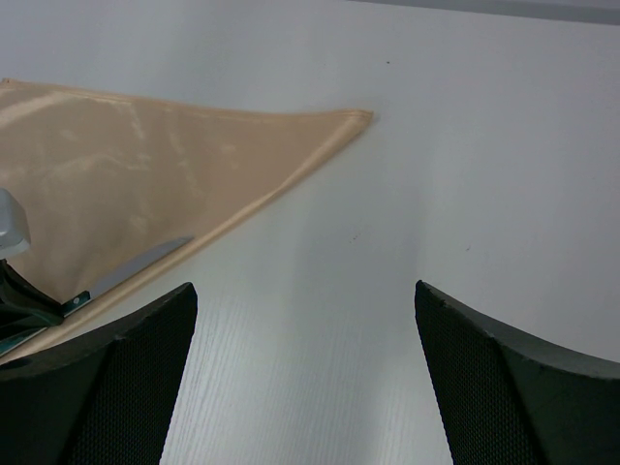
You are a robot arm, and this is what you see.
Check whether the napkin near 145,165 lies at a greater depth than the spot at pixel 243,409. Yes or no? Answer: Yes
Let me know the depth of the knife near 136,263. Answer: 38.6 centimeters
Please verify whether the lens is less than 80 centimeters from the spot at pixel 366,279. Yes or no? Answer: Yes
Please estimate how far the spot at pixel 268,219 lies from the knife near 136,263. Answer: 14.3 centimeters
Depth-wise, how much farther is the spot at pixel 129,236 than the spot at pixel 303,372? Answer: 5.3 centimeters
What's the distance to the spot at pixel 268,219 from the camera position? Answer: 38.3 centimeters
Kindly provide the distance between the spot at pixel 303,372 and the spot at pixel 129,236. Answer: 22.7 centimeters
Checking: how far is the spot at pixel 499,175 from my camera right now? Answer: 36.8 centimeters
